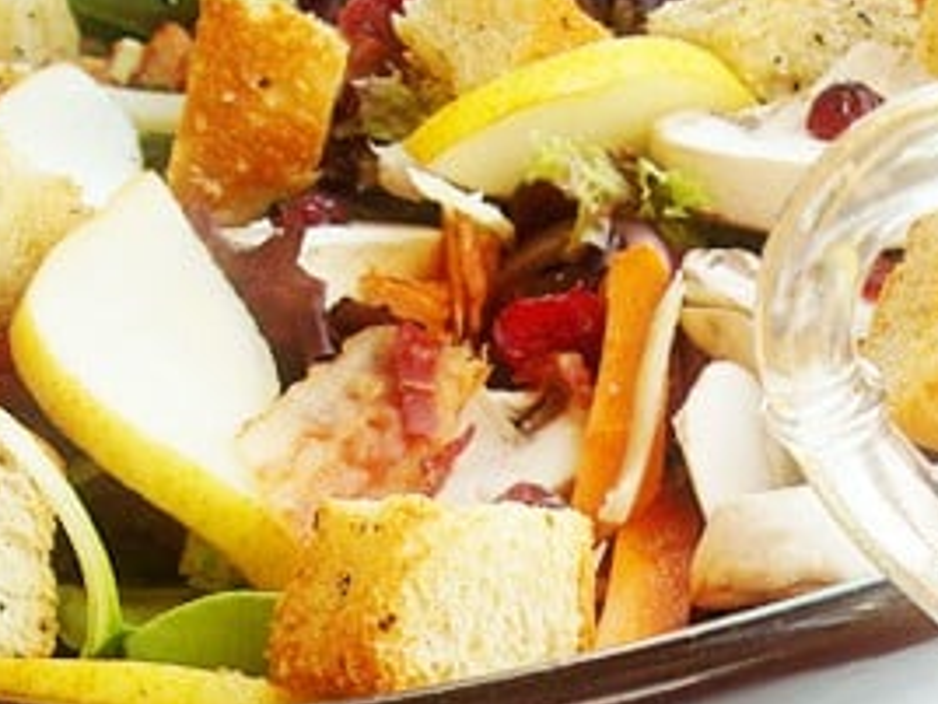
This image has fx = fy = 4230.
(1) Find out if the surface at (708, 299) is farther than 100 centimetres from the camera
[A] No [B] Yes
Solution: A
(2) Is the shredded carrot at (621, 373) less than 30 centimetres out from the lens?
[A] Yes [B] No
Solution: B
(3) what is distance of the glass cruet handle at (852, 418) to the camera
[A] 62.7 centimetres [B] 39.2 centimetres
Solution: B
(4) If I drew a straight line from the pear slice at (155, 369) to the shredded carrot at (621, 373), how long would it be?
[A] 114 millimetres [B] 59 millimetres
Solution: B
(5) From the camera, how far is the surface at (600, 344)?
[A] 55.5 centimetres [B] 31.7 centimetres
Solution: A
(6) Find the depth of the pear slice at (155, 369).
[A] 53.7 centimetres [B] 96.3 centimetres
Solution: A
